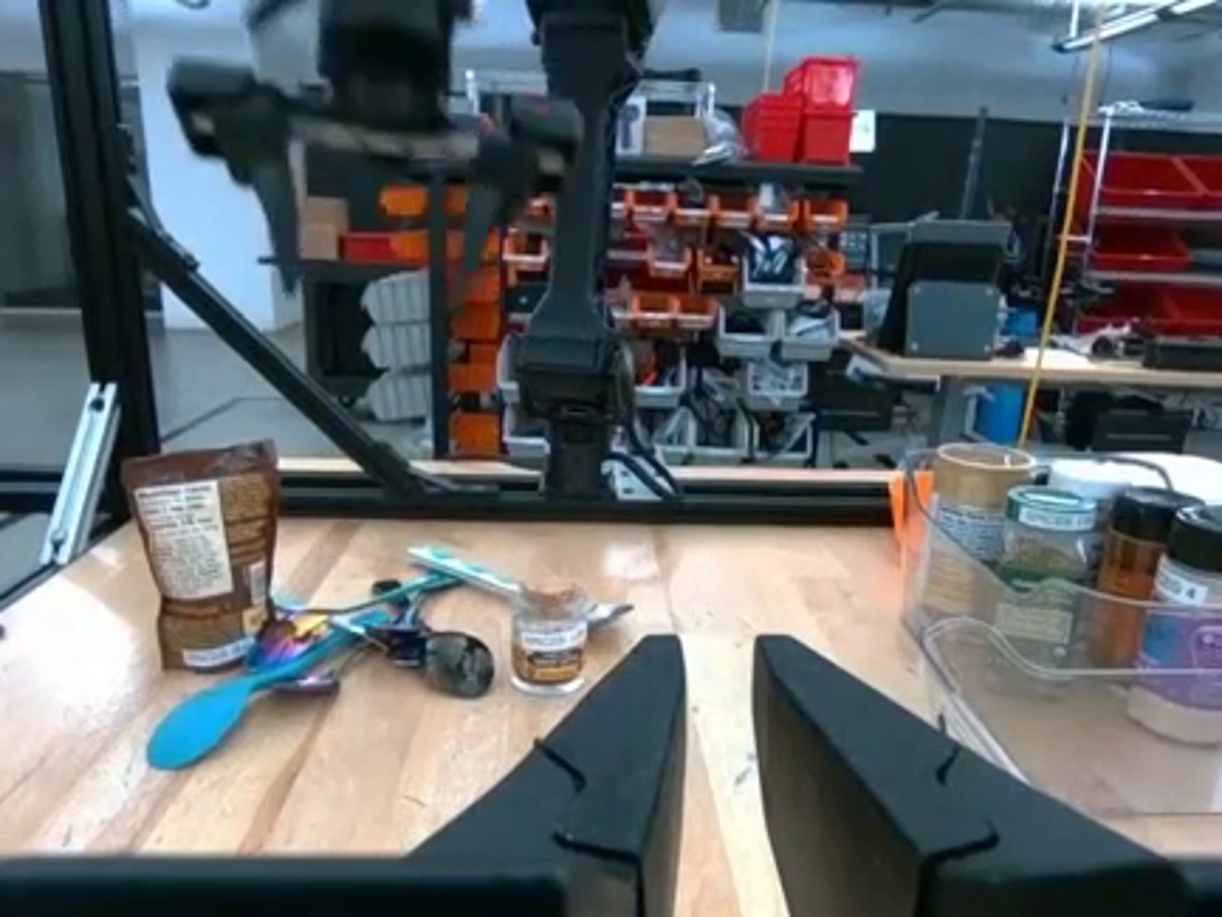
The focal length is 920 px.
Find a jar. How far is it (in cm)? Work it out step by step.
Position in the image: (551, 610)
Edge pixels: (550, 588), (550, 692)
Apparent size = 692 − 588 = 104 px
Actual size ≈ 5.5 cm
Depth = focal length × actual size / apparent size = 920 × 5.5 / 104 = 48.7 cm
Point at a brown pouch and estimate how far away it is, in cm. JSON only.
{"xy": [201, 492], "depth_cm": 46.7}
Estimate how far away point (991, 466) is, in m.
0.516
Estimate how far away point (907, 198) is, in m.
4.563
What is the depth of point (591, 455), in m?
0.756
